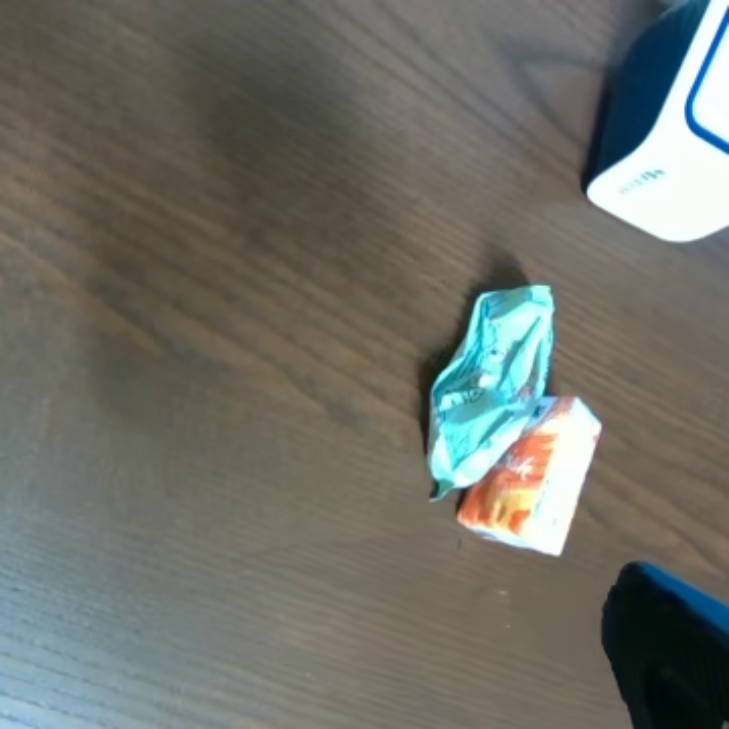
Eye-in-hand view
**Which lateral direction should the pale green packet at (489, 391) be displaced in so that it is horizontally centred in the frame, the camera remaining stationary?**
left

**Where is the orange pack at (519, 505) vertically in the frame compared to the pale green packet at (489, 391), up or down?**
down

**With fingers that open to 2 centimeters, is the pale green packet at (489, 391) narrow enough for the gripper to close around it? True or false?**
false

